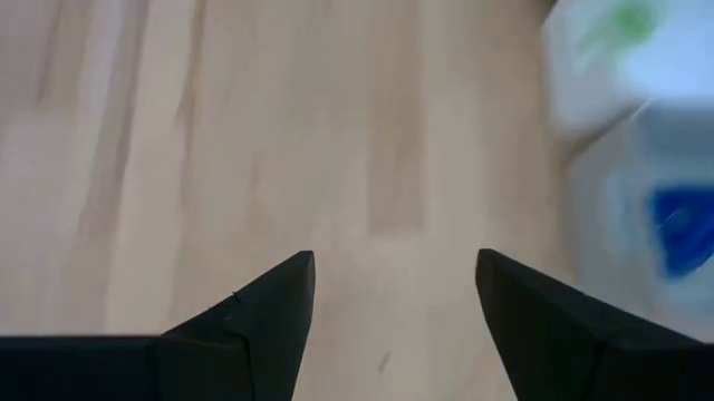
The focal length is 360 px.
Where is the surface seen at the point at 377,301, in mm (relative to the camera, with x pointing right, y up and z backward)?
(14, -73, -267)

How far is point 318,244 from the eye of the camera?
274 millimetres

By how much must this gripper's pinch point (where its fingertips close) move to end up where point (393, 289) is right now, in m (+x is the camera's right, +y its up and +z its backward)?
(0.015, -0.046, -0.161)

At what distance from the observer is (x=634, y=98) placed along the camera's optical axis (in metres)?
0.231

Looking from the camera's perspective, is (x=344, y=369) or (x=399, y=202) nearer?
(x=344, y=369)

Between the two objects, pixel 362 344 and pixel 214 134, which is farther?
pixel 214 134

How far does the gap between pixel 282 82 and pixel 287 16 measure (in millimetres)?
69

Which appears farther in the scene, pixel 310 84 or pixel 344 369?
pixel 310 84

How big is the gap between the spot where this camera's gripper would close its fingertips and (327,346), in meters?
0.173

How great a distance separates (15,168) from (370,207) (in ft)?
0.898

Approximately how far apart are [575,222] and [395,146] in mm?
152

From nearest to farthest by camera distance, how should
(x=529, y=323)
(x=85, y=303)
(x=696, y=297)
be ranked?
(x=529, y=323), (x=85, y=303), (x=696, y=297)

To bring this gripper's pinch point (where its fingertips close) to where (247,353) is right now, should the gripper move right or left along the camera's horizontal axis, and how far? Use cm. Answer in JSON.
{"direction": "left", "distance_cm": 2.9}

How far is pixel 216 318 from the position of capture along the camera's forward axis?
65mm

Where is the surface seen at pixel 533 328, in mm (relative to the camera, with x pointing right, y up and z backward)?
(37, -27, -76)

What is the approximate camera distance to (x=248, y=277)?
0.868ft

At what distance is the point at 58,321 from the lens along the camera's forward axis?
24.9 cm

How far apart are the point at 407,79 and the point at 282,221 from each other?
16.3cm

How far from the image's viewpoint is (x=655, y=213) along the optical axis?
0.936ft

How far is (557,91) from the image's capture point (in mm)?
301

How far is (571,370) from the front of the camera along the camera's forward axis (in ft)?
0.214

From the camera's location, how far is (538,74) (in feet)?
1.067

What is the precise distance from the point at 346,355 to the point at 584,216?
0.667 ft

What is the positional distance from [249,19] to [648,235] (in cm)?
34.2

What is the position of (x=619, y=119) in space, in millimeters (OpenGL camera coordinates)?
(179, 57, -246)

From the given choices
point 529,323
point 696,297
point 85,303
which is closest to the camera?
point 529,323

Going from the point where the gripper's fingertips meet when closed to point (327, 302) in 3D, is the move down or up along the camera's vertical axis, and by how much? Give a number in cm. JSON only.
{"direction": "down", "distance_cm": 5.5}
